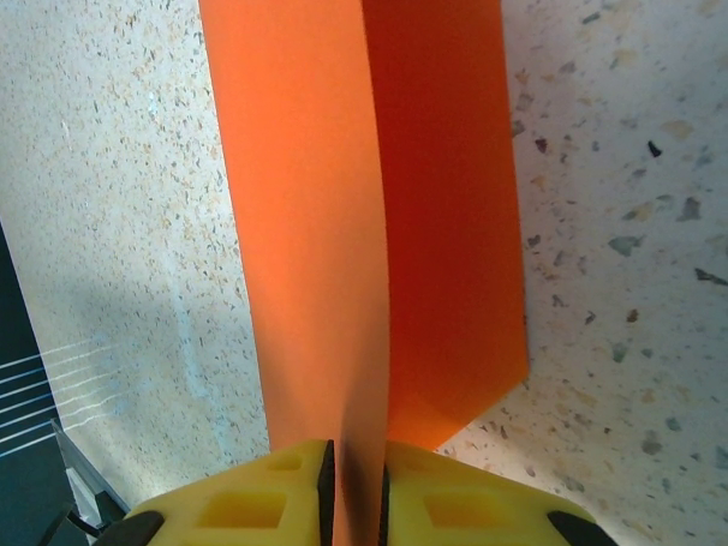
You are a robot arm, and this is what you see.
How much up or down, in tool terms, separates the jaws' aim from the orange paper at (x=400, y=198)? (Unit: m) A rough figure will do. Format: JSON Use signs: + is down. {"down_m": -0.05}
